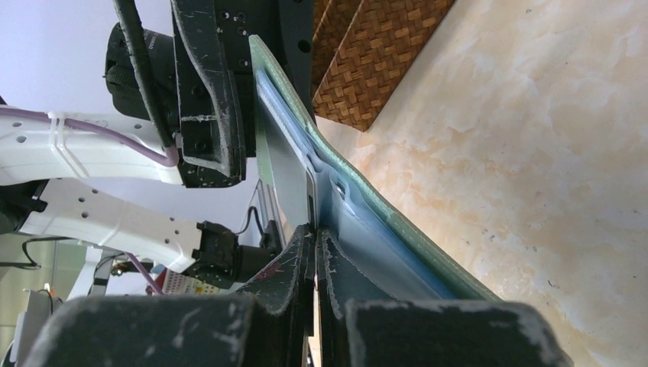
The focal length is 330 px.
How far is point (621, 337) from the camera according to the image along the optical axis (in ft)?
0.471

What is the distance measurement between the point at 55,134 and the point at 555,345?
38.3cm

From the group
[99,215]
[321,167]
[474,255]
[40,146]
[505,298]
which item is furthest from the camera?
[99,215]

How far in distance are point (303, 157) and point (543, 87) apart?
0.161 metres

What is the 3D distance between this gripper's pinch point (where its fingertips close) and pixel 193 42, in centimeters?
11.0

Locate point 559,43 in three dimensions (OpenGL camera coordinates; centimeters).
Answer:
(14.3, 8.6, -19.8)

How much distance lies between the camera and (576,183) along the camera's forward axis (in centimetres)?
17.3

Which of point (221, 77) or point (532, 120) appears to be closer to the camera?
point (221, 77)

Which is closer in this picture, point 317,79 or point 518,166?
point 518,166

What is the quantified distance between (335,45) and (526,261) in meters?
0.317

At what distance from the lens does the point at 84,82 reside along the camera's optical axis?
61.9 centimetres

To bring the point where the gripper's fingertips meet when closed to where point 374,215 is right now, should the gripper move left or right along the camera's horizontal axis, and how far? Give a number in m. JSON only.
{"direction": "right", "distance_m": 0.022}

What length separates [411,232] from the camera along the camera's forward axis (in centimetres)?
11.0

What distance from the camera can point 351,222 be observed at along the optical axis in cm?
13.0

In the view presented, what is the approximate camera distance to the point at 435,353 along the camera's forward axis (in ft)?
0.099

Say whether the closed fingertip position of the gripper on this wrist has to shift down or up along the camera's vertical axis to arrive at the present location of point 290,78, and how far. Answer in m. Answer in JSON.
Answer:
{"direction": "up", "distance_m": 0.077}

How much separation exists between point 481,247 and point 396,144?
0.143m

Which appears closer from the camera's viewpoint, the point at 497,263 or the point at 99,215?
the point at 497,263

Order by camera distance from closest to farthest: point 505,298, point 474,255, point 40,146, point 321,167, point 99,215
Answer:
point 321,167 → point 505,298 → point 474,255 → point 40,146 → point 99,215

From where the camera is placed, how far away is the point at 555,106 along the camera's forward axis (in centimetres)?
19.1

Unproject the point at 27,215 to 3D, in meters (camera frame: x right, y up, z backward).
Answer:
(-0.323, -0.032, -0.356)

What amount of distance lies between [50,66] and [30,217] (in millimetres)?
386

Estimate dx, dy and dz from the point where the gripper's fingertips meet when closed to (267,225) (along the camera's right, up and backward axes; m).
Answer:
(-0.112, -0.060, -0.525)

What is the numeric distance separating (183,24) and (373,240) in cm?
14.1

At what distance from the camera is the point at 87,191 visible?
39.9 centimetres

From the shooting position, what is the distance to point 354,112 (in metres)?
0.365

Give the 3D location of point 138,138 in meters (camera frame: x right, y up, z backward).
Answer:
(-0.171, 0.044, -0.302)
